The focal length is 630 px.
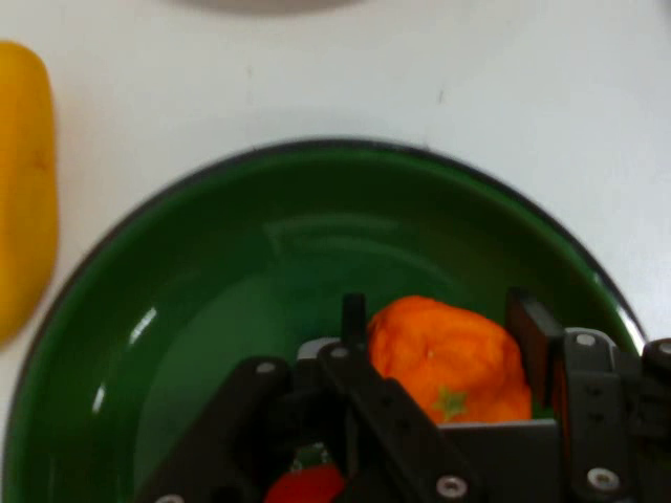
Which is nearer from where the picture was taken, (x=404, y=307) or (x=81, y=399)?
(x=404, y=307)

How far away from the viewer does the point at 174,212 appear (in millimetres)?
228

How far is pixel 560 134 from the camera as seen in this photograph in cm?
25.0

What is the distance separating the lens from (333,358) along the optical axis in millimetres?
138

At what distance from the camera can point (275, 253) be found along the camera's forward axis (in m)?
0.250

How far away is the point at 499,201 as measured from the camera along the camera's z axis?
223mm

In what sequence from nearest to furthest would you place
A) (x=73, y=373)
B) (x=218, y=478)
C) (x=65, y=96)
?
(x=218, y=478) → (x=73, y=373) → (x=65, y=96)

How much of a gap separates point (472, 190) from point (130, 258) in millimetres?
125

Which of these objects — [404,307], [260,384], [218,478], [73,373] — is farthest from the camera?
[73,373]

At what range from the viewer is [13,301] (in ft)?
0.759

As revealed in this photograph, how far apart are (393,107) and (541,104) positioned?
58 mm

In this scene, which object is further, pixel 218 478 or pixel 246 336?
pixel 246 336

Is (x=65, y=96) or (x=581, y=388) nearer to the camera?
(x=581, y=388)

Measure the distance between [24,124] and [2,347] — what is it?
91mm

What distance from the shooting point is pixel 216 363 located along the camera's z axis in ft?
0.815

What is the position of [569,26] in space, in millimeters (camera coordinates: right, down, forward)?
(95, -91, 260)

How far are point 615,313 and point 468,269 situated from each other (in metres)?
0.054

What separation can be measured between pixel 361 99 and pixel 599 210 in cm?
10.2

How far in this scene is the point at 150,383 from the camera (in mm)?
249

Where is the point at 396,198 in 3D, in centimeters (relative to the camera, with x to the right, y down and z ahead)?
(2.3, -2.0, 23.7)

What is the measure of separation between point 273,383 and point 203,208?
11.3 cm

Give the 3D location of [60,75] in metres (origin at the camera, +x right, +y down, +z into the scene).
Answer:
(-0.121, -0.077, 0.280)

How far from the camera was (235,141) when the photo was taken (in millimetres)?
261
